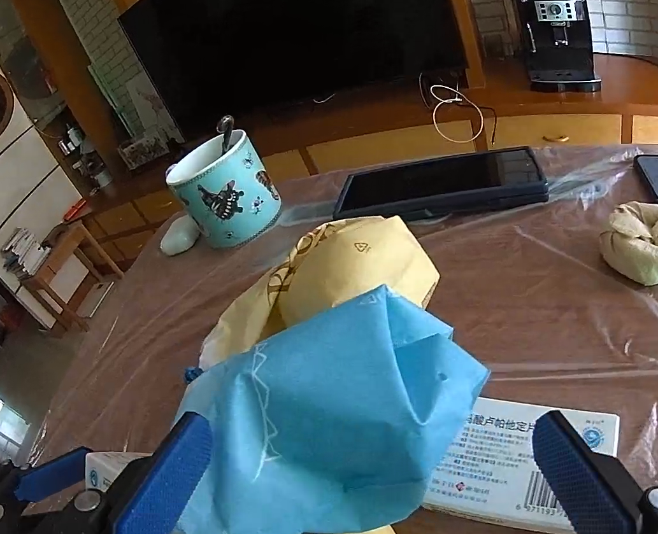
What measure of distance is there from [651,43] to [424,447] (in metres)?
1.798

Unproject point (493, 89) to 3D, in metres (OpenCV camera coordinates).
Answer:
(0.503, -0.583, 1.083)

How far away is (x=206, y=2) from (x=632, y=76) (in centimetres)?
150.5

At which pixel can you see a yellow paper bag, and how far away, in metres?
[356, 270], 0.159 metres

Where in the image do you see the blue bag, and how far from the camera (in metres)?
(331, 410), 0.102 metres

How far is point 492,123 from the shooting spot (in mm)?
1027

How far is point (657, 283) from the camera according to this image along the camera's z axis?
0.534 feet

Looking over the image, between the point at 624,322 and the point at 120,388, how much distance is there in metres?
0.353

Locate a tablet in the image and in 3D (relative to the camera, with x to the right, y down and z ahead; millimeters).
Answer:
(446, 186), at (83, -59, 268)

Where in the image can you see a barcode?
(528, 473)

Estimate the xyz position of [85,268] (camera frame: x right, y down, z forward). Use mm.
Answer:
(-1749, -39, 2418)

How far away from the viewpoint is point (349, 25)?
1140mm

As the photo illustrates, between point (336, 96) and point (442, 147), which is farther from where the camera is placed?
point (336, 96)

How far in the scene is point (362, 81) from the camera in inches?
50.99

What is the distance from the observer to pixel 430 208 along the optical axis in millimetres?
267

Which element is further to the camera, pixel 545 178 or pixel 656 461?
pixel 545 178

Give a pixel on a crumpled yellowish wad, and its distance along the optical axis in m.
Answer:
(643, 251), 0.157 m

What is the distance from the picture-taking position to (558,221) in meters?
0.225

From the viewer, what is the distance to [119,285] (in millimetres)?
412

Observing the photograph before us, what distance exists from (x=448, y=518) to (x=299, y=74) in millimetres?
1460

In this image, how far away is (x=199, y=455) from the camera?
98mm

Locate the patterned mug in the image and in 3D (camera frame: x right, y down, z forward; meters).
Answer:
[228, 199], at (-0.085, -0.058, 0.323)

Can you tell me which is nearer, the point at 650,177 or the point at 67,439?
the point at 650,177
